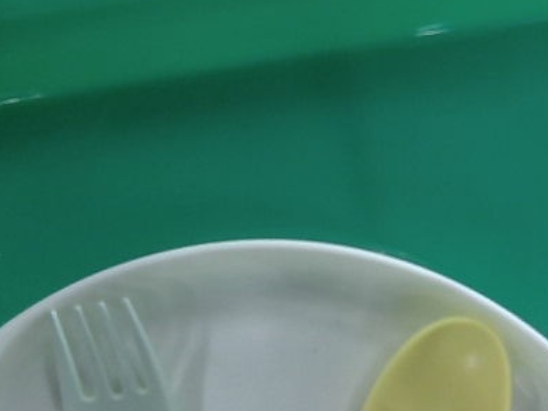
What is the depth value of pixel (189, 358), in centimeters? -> 14.8 cm
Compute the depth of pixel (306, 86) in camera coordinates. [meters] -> 0.155 m
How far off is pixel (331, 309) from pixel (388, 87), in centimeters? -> 5.4 cm
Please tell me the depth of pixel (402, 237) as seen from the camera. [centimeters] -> 15.4 cm
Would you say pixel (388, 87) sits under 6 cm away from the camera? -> No
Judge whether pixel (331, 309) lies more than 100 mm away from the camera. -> Yes
